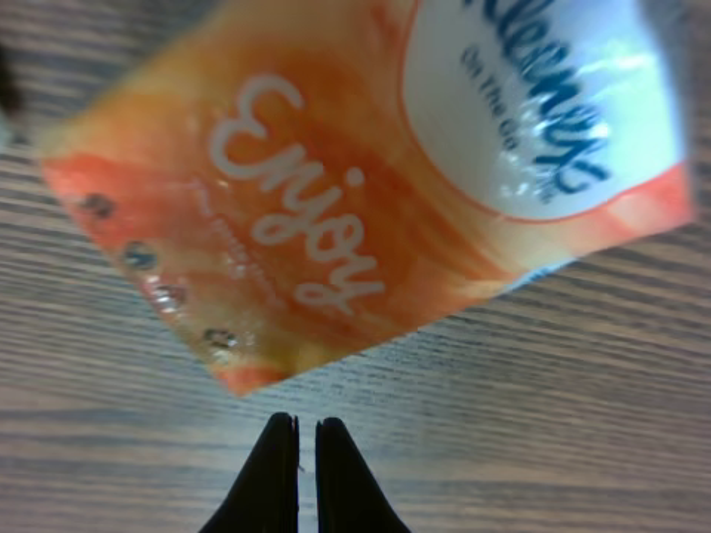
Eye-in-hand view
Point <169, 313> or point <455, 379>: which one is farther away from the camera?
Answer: point <455, 379>
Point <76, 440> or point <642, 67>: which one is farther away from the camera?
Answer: point <76, 440>
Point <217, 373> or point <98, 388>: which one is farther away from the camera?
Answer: point <98, 388>
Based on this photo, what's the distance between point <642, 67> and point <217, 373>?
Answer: 7.0cm
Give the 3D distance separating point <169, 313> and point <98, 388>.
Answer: 7.1cm
